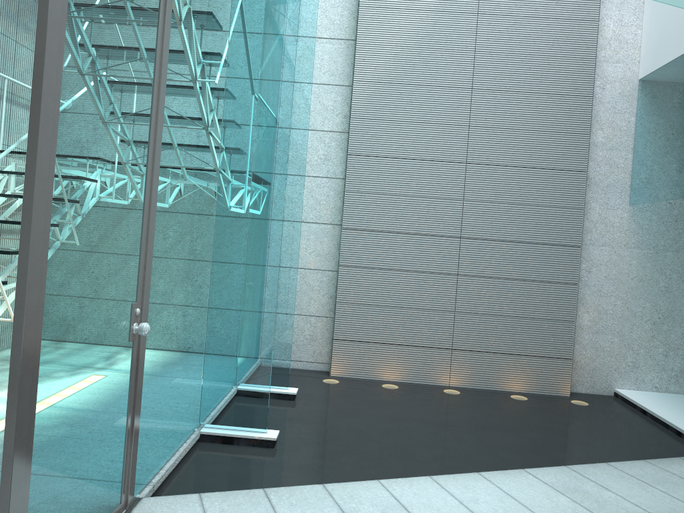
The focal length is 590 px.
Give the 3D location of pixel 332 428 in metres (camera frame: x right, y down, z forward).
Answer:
(-0.06, 1.17, 3.61)

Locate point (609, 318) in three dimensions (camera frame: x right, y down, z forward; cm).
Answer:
(229, 70, 506)

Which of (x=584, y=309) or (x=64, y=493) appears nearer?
(x=64, y=493)

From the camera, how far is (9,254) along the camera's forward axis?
3141 millimetres

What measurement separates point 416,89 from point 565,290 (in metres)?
2.07

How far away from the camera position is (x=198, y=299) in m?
3.07

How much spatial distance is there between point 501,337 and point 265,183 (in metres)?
2.66

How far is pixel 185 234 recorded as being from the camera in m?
2.76

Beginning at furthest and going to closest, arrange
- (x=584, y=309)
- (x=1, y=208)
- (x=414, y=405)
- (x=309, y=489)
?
(x=584, y=309), (x=1, y=208), (x=414, y=405), (x=309, y=489)

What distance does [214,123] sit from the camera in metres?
3.12

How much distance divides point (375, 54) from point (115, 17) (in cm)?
334

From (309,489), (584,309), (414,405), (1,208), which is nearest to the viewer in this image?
(309,489)

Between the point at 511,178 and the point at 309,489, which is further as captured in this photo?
the point at 511,178

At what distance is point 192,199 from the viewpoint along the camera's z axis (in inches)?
111

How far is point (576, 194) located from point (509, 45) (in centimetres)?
135

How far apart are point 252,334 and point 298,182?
1328mm

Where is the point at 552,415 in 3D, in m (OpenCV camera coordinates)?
(1.53, 1.30, 4.29)

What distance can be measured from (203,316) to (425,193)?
2.40m

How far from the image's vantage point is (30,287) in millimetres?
1483

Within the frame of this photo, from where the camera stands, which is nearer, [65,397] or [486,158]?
[65,397]

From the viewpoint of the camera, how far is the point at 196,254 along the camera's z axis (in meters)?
2.96

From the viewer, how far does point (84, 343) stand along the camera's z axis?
1.83 meters

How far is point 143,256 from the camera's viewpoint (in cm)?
226
